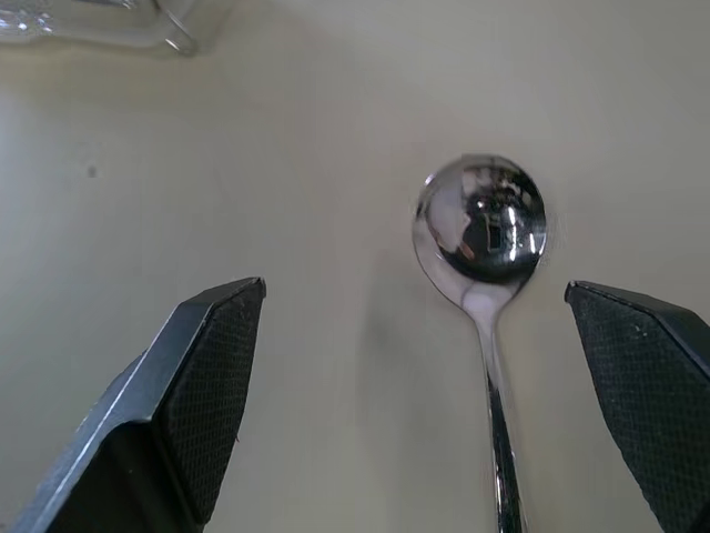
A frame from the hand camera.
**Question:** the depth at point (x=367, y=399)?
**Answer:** 13.5 cm

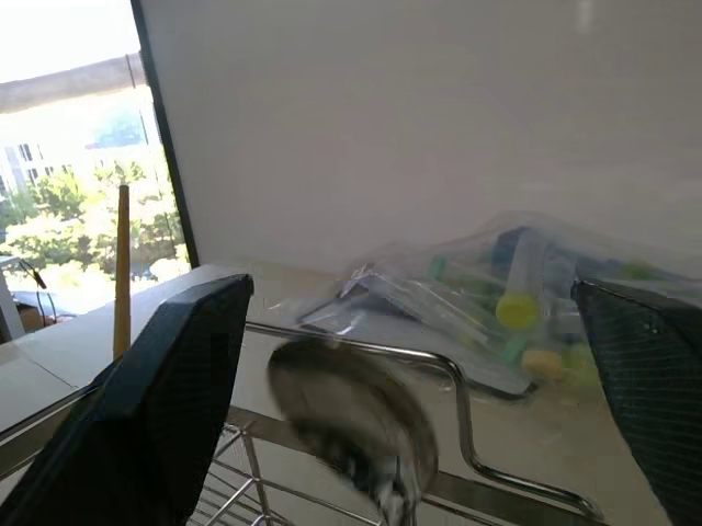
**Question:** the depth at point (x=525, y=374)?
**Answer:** 36.9 cm

